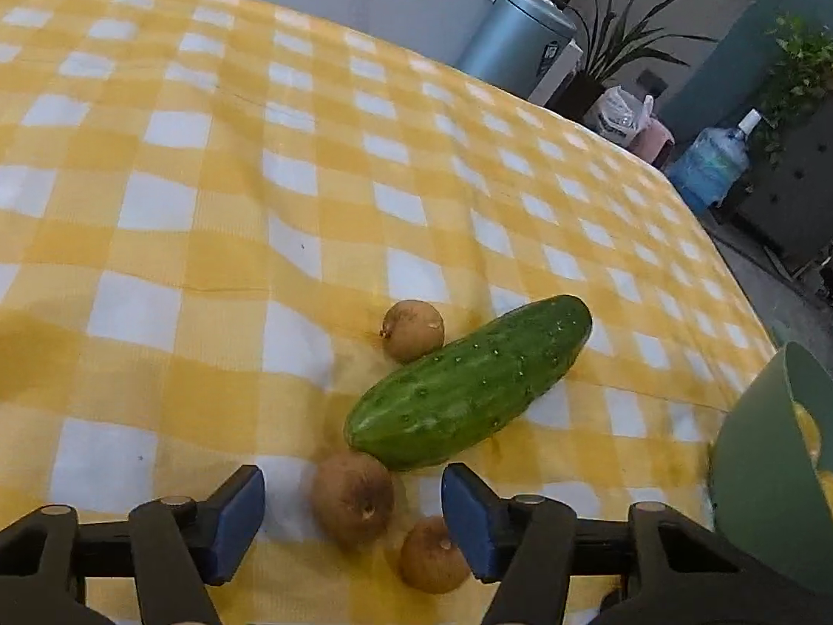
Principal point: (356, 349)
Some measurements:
Q: In the camera's frame, with x forward, y right, z down, what is the (x, y, z) position of the bumpy cucumber in cm?
A: [18.0, 3.4, 1.7]
